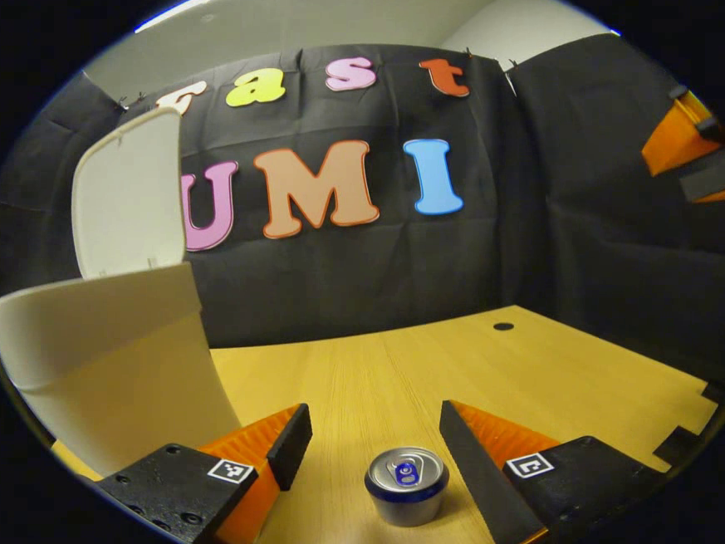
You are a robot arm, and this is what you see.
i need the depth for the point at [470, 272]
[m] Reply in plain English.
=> In camera coordinates, the point at [470, 272] has a depth of 0.764 m.
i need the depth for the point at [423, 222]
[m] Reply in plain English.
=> In camera coordinates, the point at [423, 222] has a depth of 0.752 m.
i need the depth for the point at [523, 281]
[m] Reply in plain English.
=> In camera coordinates, the point at [523, 281] has a depth of 0.759 m.
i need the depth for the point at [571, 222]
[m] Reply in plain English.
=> In camera coordinates, the point at [571, 222] has a depth of 0.698 m.
